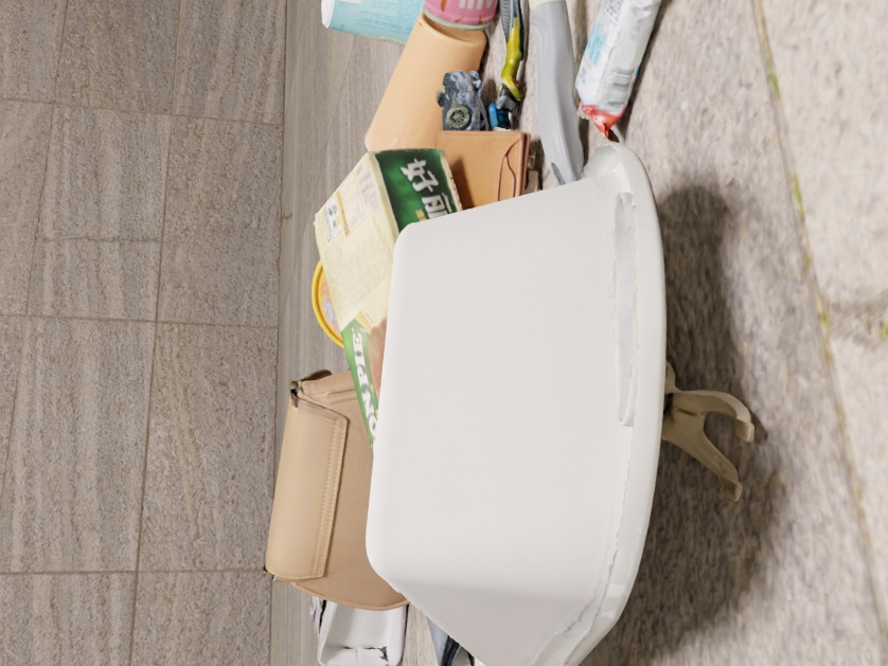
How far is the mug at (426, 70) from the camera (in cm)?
81.4
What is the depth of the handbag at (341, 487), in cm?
80.9
